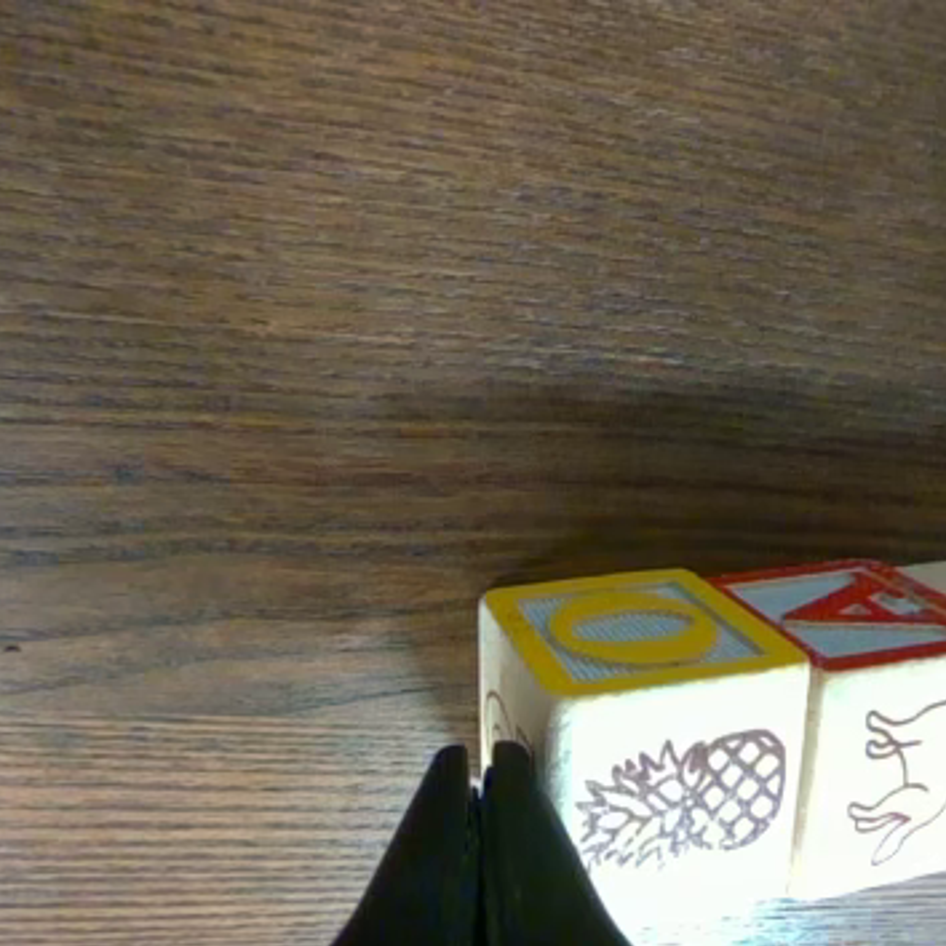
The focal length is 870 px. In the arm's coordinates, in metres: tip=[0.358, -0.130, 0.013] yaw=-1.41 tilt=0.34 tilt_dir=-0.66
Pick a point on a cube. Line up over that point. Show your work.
Cube: at (642, 680)
Where the gripper would land: (441, 696)
Gap right in the picture ≈ 0.015 m
Gap up in the picture ≈ 0.014 m
Picture right, in the arm's axes = (cos(yaw), sin(yaw)) = (cos(-1.41), sin(-1.41)) = (0.160, -0.987)
Picture up, in the arm's axes = (-sin(yaw), cos(yaw)) = (0.987, 0.160)
Move = gap right × picture right + gap up × picture up = 0.015 × (0.160, -0.987) + 0.014 × (0.987, 0.160) = (0.016, -0.013) m
Goal = tip + move = (0.358, -0.130) + (0.016, -0.013) = (0.374, -0.143) m
Distance to move = √(0.016² + (-0.013)²) = 0.021 m
Already lined up (within 0.02 m)? 0.021 ≥ 0.02, so no
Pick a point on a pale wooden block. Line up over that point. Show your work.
Pale wooden block: at (917, 664)
Where the gripper would land: (441, 696)
Gap right in the picture ≈ 0.049 m
Gap up in the picture ≈ 0.012 m
Picture right, in the arm's axes = (cos(yaw), sin(yaw)) = (cos(-1.41), sin(-1.41)) = (0.160, -0.987)
Picture up, in the arm's axes = (-sin(yaw), cos(yaw)) = (0.987, 0.160)
Move = gap right × picture right + gap up × picture up = 0.049 × (0.160, -0.987) + 0.012 × (0.987, 0.160) = (0.020, -0.046) m
Goal = tip + move = (0.358, -0.130) + (0.020, -0.046) = (0.378, -0.176) m
Distance to move = √(0.020² + (-0.046)²) = 0.050 m
Already lined up (within 0.02 m)? 0.050 ≥ 0.02, so no
